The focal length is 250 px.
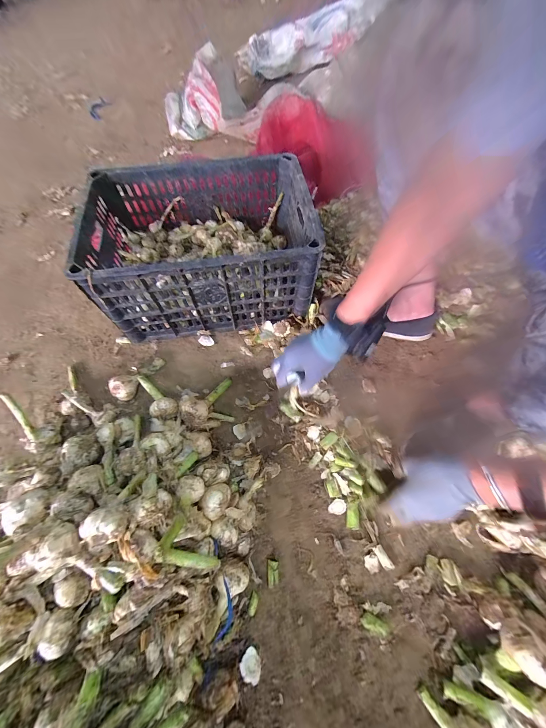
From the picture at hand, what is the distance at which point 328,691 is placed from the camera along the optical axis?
364mm

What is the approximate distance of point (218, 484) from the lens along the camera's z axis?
0.425m

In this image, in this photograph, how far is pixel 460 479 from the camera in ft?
1.209

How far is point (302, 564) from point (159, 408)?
0.377 meters

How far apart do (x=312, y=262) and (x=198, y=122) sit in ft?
3.443

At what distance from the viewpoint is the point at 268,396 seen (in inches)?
21.65

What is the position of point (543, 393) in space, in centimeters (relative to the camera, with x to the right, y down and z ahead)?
(21.9, 2.4, 21.1)

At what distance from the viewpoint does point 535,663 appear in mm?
312

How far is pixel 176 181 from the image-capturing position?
0.556 m

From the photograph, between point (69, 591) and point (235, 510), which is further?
point (235, 510)

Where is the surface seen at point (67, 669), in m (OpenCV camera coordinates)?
(-0.243, 0.361, 0.288)

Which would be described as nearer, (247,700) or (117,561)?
(117,561)

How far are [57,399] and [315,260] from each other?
0.616m

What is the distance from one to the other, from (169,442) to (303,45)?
2.145m

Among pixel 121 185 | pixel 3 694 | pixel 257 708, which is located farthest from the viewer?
pixel 121 185

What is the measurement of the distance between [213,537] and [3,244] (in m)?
1.051

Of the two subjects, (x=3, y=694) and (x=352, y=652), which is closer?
(x=3, y=694)

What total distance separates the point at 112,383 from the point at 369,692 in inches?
25.80

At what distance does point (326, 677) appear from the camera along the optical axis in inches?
14.55

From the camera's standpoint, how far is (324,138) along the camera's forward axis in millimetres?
759

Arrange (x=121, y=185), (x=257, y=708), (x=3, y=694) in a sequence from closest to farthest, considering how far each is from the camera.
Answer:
(x=3, y=694)
(x=257, y=708)
(x=121, y=185)

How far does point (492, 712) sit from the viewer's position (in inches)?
12.95

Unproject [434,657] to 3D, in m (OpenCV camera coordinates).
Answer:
(0.238, 0.434, 0.377)
